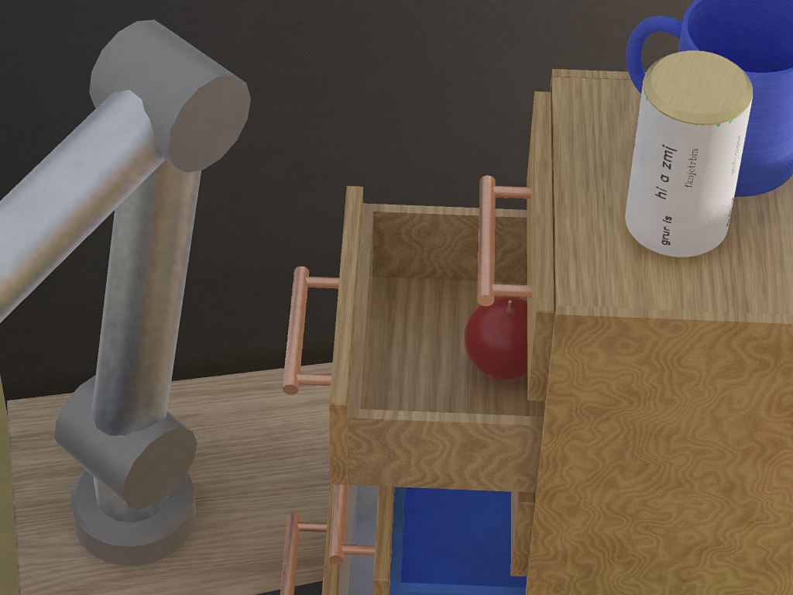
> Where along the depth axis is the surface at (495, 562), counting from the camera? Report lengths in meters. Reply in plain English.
Along the camera's viewing axis, the surface at (495, 562) is 1.66 m out.
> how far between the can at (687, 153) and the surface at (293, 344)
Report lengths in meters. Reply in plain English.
Taking depth into account, the can at (687, 153) and the surface at (293, 344) are 0.35 m apart.
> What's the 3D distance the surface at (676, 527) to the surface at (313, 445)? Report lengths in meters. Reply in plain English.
From the surface at (676, 527) to the surface at (313, 445) it is 0.49 m.
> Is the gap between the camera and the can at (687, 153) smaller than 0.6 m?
no
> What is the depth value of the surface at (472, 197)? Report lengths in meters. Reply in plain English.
The range from the camera to the surface at (472, 197) is 1.96 m.
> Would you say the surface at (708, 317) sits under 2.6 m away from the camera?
yes
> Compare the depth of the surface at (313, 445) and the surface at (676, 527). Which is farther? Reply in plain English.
In terms of distance to the camera, between the surface at (313, 445) and the surface at (676, 527) the larger belongs to the surface at (313, 445).
